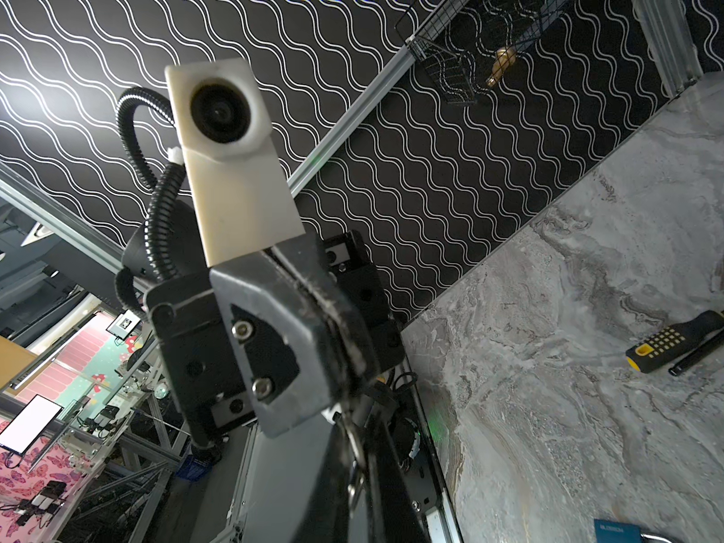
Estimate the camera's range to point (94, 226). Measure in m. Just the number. 0.587
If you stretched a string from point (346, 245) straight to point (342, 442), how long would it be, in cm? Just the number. 9.3
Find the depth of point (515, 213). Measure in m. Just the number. 0.685
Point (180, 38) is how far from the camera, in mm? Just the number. 474
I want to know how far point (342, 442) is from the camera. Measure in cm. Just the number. 8.1
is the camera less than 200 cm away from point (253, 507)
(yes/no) yes
